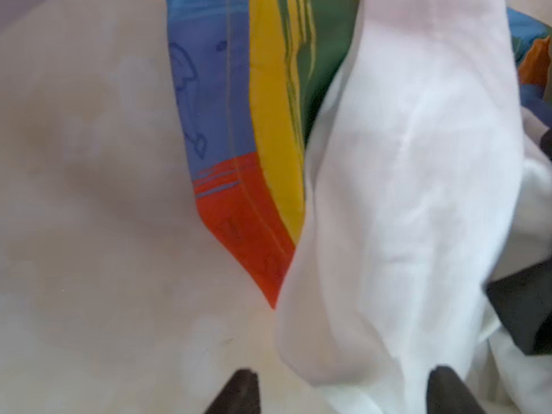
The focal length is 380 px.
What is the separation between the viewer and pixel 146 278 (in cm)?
13.8

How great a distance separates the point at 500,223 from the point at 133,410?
0.428ft

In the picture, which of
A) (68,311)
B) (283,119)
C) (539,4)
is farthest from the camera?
(539,4)

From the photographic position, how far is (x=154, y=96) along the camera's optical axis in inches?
5.56

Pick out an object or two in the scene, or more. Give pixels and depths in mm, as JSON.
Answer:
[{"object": "cloth", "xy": [239, 72], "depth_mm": 112}]

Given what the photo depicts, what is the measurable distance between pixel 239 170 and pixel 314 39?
44 mm

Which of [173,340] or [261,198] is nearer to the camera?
[261,198]

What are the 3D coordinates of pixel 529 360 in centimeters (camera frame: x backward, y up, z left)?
(-13.6, -5.5, -9.6)

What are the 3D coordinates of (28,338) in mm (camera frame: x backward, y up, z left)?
(-128, -35, 70)

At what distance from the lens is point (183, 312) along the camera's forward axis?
142 millimetres

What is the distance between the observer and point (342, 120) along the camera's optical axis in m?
0.119

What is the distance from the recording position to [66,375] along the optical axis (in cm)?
13.0

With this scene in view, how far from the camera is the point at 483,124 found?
0.113m

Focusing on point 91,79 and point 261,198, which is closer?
point 261,198

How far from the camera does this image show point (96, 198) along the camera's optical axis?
0.135 m

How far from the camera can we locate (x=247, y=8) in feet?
0.382

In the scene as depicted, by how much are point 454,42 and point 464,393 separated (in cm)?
9.5

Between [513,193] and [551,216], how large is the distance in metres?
0.015
